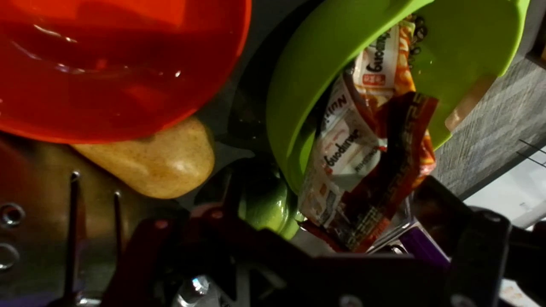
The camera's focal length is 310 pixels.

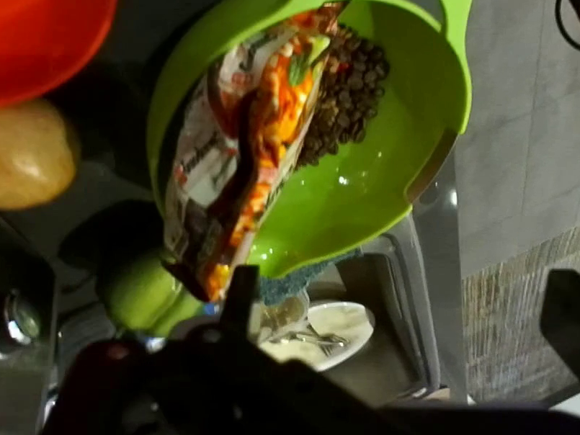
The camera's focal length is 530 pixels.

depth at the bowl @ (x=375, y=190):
38 centimeters
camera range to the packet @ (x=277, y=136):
21 centimeters
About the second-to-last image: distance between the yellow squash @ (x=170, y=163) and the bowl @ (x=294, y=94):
9 centimeters
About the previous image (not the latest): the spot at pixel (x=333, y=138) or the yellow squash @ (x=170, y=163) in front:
The spot at pixel (x=333, y=138)
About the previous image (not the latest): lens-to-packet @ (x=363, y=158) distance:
16 centimeters
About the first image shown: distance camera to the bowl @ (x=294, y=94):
18 centimeters
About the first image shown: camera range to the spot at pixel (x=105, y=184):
21 centimeters
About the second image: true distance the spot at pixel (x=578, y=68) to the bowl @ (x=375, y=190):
176 centimeters
